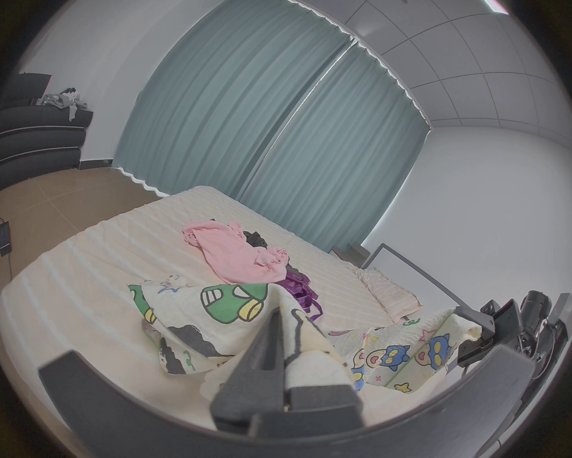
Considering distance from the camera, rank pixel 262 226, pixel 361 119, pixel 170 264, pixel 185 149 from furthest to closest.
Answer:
1. pixel 361 119
2. pixel 185 149
3. pixel 262 226
4. pixel 170 264

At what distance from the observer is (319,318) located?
522mm

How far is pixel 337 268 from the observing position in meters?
1.312

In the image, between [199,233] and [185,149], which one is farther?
[185,149]

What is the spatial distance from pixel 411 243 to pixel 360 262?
0.685 meters

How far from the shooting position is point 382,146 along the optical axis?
1.581 meters

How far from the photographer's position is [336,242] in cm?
198.8

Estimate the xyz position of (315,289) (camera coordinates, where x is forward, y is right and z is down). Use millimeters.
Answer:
(720, 147, 297)

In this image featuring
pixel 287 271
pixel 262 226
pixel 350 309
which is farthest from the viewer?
pixel 262 226

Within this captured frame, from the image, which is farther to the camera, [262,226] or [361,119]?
[361,119]

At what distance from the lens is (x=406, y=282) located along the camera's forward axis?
123.7 cm

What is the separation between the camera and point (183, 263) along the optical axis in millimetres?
386

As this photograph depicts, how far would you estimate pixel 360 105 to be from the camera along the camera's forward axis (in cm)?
135.9

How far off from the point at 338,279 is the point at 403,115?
228.4 cm

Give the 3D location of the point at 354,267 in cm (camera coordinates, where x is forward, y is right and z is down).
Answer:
(155.9, 75.8, 41.7)

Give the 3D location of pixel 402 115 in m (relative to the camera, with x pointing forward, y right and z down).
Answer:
(1.454, 1.568, -1.517)

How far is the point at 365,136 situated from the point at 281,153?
3.336ft

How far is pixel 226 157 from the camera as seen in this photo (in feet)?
4.544

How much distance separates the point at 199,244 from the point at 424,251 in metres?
1.872

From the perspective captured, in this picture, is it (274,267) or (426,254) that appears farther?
(426,254)

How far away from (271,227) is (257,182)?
58.3 centimetres

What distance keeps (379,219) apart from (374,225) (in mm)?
123

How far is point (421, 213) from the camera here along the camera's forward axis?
142.2 cm
